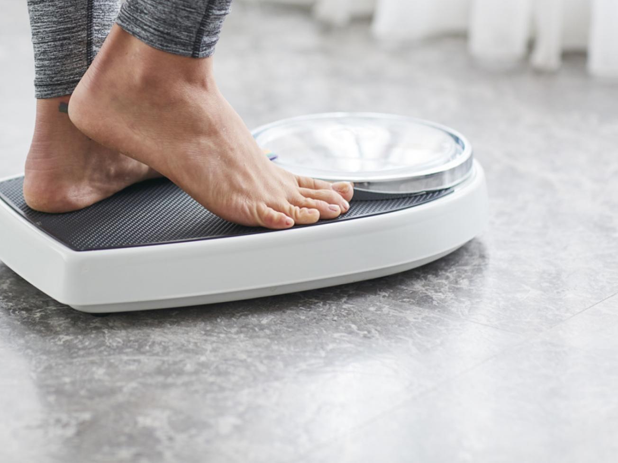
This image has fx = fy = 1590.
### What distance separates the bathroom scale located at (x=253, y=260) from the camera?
Approx. 123.2 cm.

